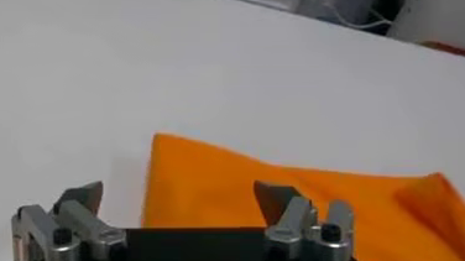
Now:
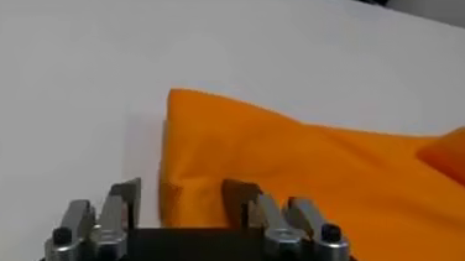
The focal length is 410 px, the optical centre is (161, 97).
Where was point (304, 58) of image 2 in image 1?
[293, 93]
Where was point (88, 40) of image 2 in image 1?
[83, 78]
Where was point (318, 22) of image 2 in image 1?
[311, 54]
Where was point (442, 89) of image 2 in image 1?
[430, 124]
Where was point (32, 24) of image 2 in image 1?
[32, 62]
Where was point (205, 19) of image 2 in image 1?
[199, 53]
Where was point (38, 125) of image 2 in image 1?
[31, 167]
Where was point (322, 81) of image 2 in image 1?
[308, 117]
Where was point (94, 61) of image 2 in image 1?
[88, 100]
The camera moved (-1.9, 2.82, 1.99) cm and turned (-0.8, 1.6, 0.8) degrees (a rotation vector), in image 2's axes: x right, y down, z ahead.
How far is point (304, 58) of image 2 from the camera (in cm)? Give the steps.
Match in image 1: (293, 93)
Lens distortion: small
With the camera's turn undone = (293, 93) rotated by (0.8, -1.6, -0.8) degrees = (280, 86)
Shift in y = 86 − 58 = 28 px
Pixels from centre = 86 − 97 = -11 px
Depth = (focal length × move down − pixels from centre × move ahead) / shift = (410 × 2.82 − (-11) × 1.99) / 28 = (1156.2 − (-21.89)) / 28 = 1178.09 / 28 = 42.1 cm
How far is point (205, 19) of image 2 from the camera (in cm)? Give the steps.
Match in image 1: (199, 53)
Lens distortion: small
With the camera's turn undone = (199, 53) rotated by (0.8, -1.6, -0.8) degrees = (187, 47)
Shift in y = 47 − 19 = 28 px
Pixels from centre = 47 − 97 = -50 px
Depth = (focal length × move down − pixels from centre × move ahead) / shift = (410 × 2.82 − (-50) × 1.99) / 28 = (1156.2 − (-99.5)) / 28 = 1255.7 / 28 = 44.8 cm
